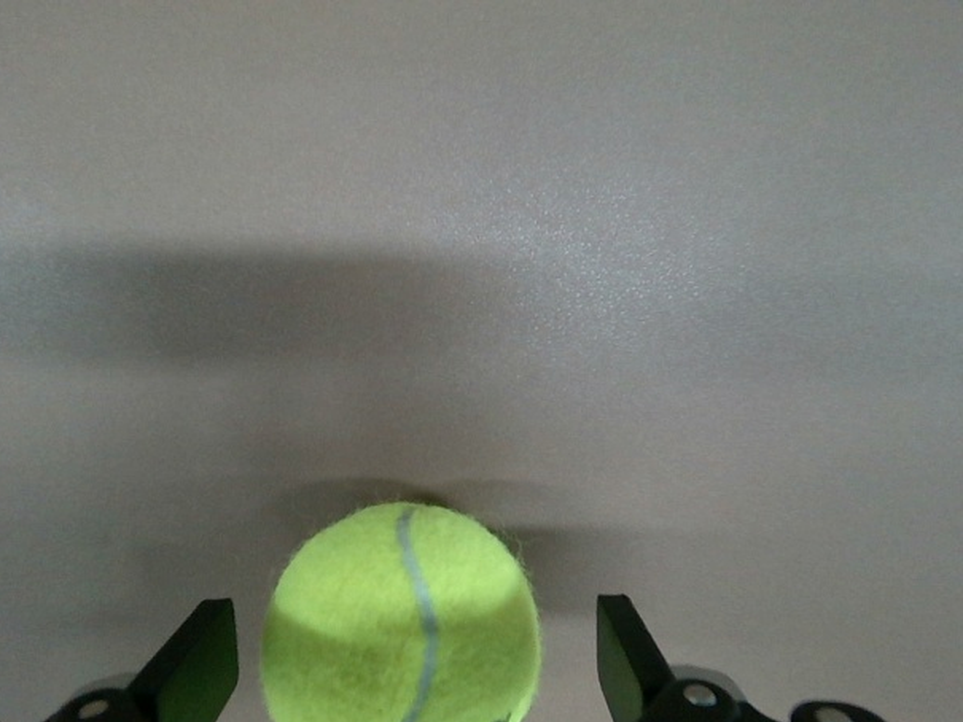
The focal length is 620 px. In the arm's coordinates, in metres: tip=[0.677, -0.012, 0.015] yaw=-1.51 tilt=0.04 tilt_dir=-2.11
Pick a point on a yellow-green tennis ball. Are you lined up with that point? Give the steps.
Yellow-green tennis ball: at (403, 636)
Spot straight below the gripper: (416, 608)
Offset right in the image ~ -0.002 m
Offset up in the image ~ 0.009 m (measured parallel to the ground, though from here the point appears below the landing spot)
Image right, in the arm's axes = (cos(yaw), sin(yaw)) = (cos(-1.51), sin(-1.51)) = (0.061, -0.998)
Image up, in the arm's axes = (-sin(yaw), cos(yaw)) = (0.998, 0.061)
Move = offset right * image right + offset up * image up = -0.002 * (0.061, -0.998) + 0.009 * (0.998, 0.061) = (0.009, 0.003) m
Target = tip + move = (0.677, -0.012) + (0.009, 0.003) = (0.686, -0.009) m
Distance to move = sqrt(0.009**2 + 0.003**2) = 0.009 m
Lined up (within 0.02 m)? 0.009 < 0.02, so yes
